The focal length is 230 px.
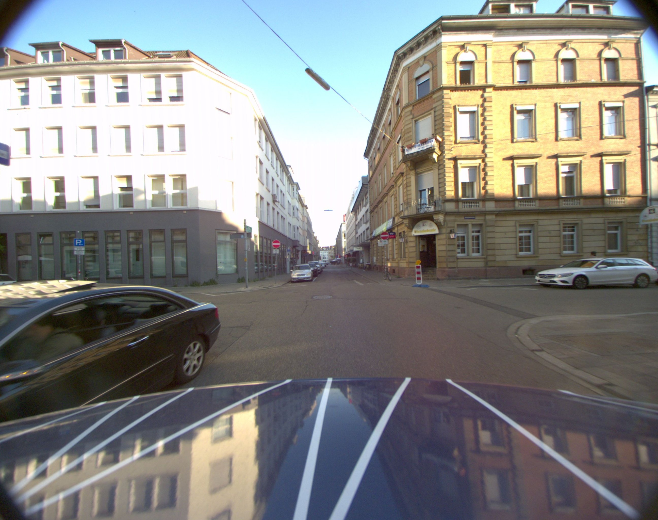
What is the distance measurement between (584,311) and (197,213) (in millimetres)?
18952

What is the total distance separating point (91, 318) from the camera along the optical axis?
2.12m

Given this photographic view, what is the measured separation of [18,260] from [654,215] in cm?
4080

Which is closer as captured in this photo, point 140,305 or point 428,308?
point 140,305

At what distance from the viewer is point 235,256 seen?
17295 millimetres

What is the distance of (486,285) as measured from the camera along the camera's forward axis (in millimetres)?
13360

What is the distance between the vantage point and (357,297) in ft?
32.3

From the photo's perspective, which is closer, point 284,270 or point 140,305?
point 140,305

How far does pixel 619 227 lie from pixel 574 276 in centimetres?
989

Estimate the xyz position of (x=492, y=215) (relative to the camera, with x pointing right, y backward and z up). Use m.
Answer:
(10.53, -15.02, 3.08)

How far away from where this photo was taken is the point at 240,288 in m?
14.8

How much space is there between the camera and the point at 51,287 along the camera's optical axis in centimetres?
1531

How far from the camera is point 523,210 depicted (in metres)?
15.1

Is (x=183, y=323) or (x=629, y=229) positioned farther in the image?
(x=629, y=229)

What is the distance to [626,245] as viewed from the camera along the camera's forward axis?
1520cm

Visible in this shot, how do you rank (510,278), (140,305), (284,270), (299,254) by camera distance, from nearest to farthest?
(140,305)
(510,278)
(284,270)
(299,254)

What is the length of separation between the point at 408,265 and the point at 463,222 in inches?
179

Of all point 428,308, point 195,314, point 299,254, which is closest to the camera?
point 195,314

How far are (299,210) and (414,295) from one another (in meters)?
39.9

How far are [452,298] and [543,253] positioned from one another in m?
10.9

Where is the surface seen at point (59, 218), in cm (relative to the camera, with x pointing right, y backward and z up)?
(-1784, -1520, 288)

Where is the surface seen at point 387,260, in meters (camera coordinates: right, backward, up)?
(5.84, -23.56, 0.24)

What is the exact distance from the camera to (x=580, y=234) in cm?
1524
